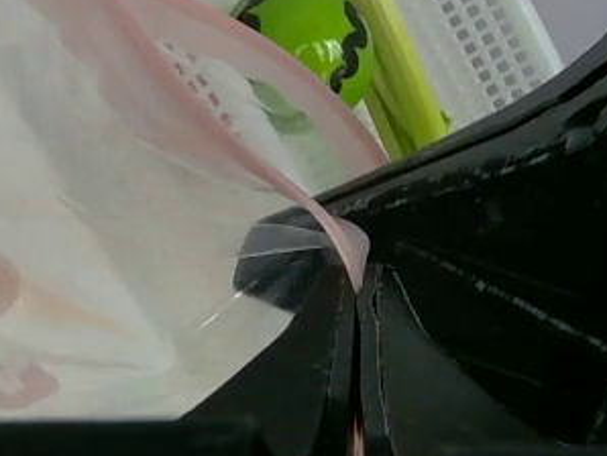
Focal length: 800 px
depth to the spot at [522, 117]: 15.5 cm.
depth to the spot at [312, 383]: 9.1 cm.
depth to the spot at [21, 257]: 33.1 cm.
